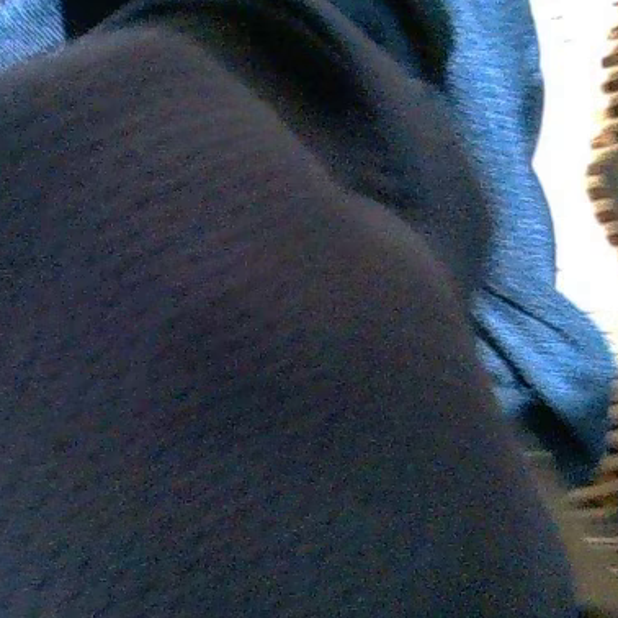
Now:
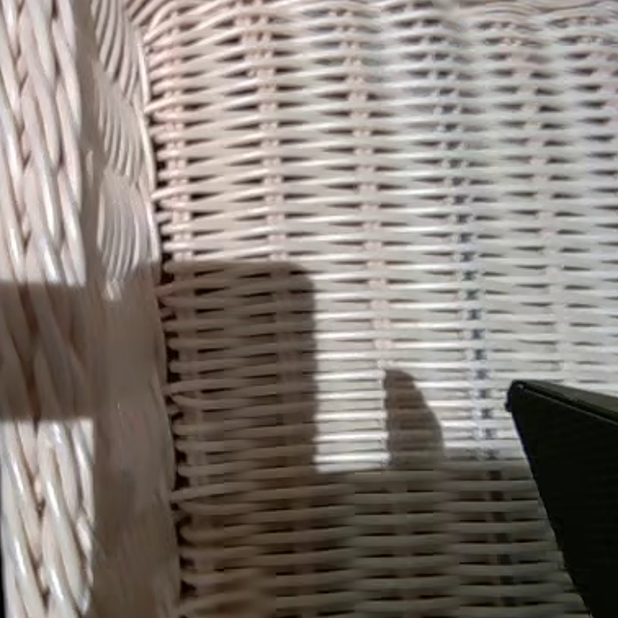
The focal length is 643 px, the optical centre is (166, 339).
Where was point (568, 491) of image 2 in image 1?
on the gripper
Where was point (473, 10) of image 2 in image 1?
out of view
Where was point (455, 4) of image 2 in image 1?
out of view
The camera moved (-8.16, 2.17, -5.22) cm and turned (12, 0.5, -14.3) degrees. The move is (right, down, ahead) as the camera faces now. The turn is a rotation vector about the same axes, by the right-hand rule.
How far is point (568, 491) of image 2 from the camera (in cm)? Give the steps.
Same point in image 1: it moves with the camera, so can't triangulate
Depth by eye ≈ 9.5 cm
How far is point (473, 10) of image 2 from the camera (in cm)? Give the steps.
Same point in image 1: out of view, so can't triangulate
Depth by eye ≈ 17.4 cm
